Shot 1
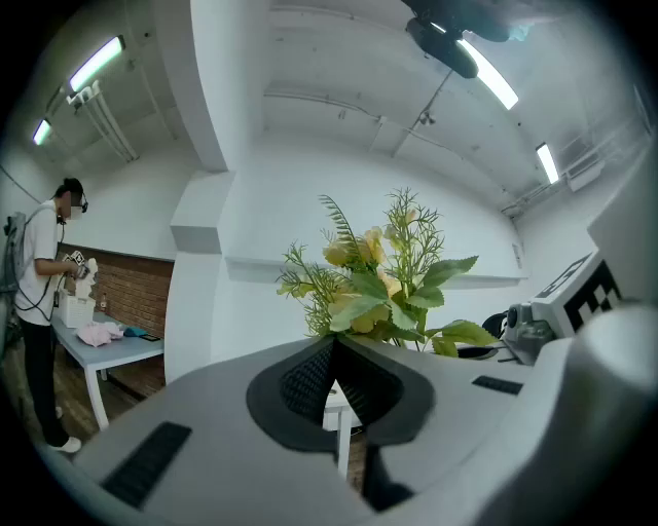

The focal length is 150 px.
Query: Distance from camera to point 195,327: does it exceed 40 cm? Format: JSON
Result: {"value": true}
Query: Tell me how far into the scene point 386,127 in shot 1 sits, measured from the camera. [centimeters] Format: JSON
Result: {"value_cm": 144}
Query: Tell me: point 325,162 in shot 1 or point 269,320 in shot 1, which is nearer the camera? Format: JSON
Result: {"value": "point 269,320 in shot 1"}
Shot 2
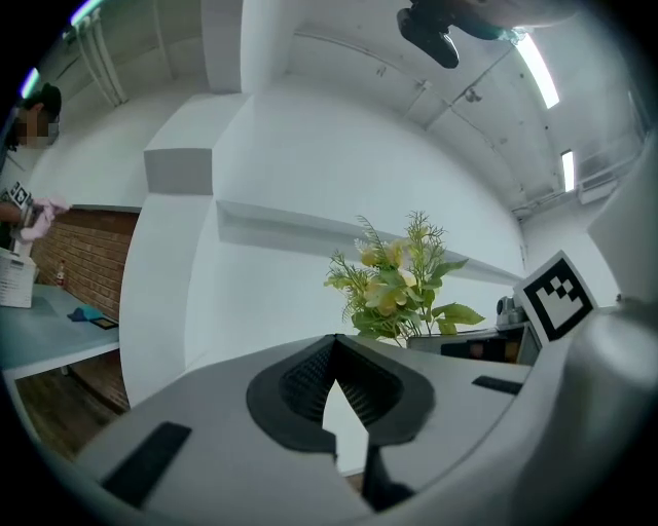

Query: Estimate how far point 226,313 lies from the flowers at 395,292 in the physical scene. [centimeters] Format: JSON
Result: {"value_cm": 83}
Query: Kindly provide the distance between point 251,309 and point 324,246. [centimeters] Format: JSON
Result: {"value_cm": 54}
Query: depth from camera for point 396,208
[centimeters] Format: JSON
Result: {"value_cm": 98}
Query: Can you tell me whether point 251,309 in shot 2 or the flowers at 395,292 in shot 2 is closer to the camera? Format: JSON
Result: {"value": "flowers at 395,292 in shot 2"}
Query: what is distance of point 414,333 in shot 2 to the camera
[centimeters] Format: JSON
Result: {"value_cm": 17}
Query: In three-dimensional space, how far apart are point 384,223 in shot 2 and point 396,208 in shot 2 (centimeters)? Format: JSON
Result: {"value_cm": 18}
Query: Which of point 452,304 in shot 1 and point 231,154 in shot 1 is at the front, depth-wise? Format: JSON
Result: {"value": "point 231,154 in shot 1"}
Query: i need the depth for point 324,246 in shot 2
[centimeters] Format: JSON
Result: {"value_cm": 94}
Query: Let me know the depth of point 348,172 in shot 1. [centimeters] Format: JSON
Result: {"value_cm": 154}
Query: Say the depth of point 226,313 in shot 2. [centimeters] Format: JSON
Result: {"value_cm": 69}
